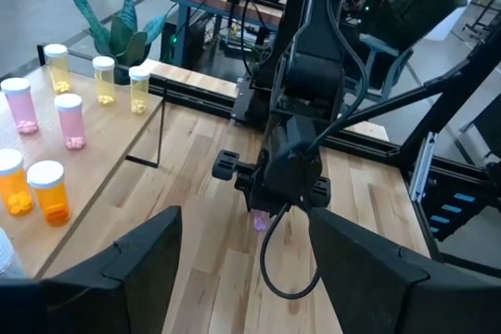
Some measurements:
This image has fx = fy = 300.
Would a gripper nudging the small orange white-capped medicine bottle near [46, 171] straight to the image's vertical midline push it right or left? Right
If you had to nudge the pink bottle near [15, 86] out of the gripper's reach, which direction, left or right, in the camera frame would you nudge it? Left
If the gripper closed right now aiming at the pink bottle near [15, 86], on which side of the gripper, from the camera's view, would the pink bottle near [15, 86] be left behind, right or left? Left
